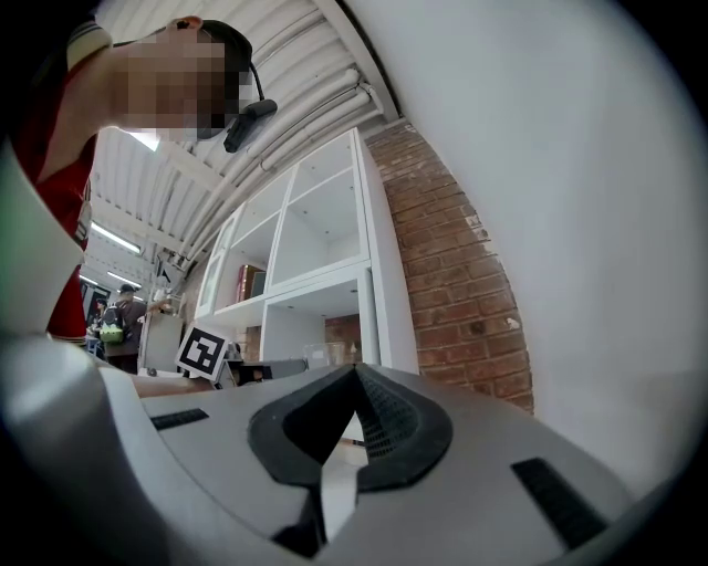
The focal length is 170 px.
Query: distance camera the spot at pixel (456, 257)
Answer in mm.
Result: 510
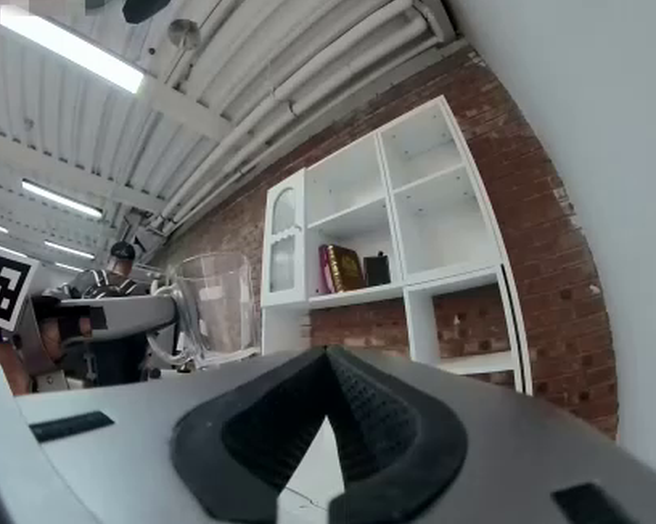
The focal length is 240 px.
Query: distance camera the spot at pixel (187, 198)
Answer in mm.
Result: 2576
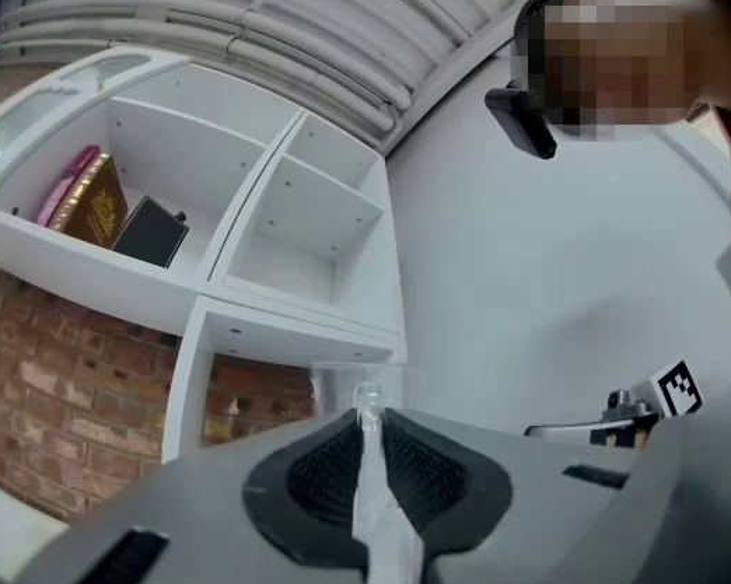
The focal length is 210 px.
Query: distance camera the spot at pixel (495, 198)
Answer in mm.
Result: 653
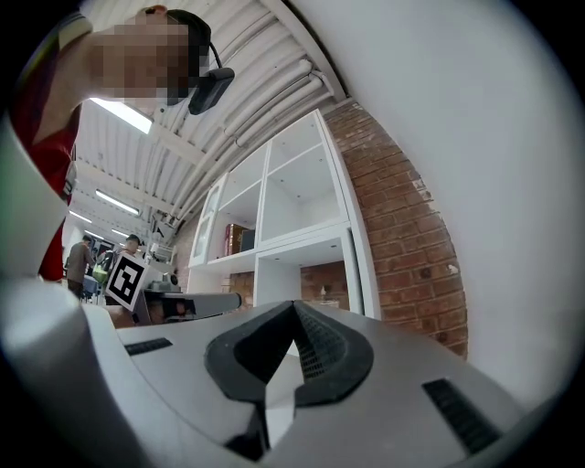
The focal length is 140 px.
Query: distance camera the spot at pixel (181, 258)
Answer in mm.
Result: 2198
